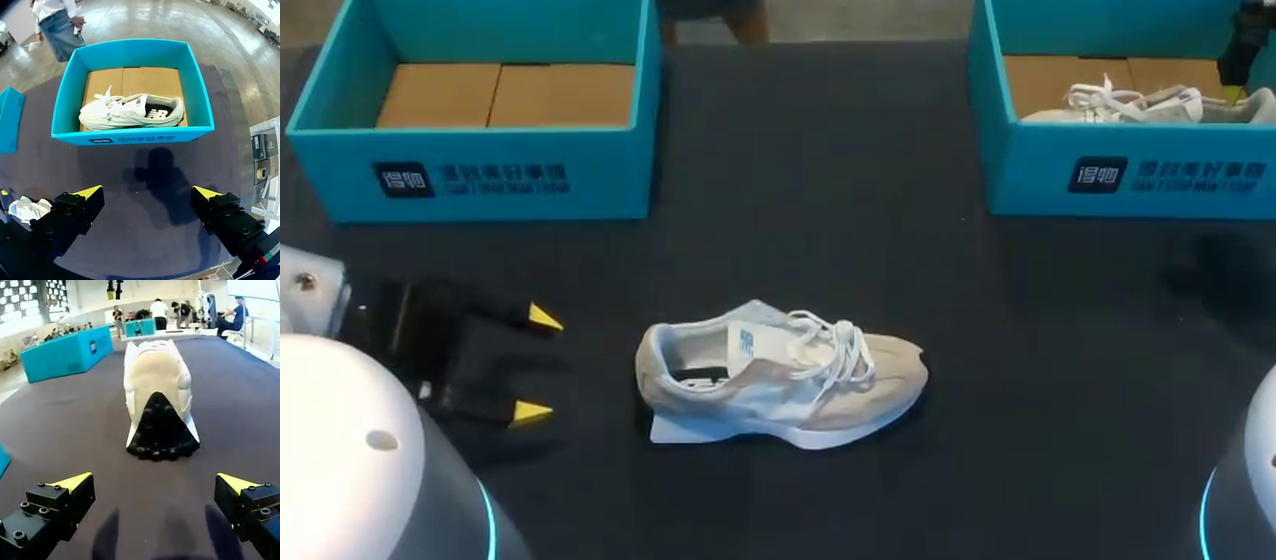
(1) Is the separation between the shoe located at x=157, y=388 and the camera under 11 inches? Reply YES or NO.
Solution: YES.
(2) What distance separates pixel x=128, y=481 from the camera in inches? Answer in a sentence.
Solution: The estimated depth of pixel x=128, y=481 from the camera is 7.1 inches.
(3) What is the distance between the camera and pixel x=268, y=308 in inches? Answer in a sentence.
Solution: The range from the camera to pixel x=268, y=308 is 85.7 inches.
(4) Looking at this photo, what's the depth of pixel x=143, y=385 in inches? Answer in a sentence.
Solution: The camera is separated from pixel x=143, y=385 by 6.4 inches.
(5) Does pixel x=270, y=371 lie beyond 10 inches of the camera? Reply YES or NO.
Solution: YES.
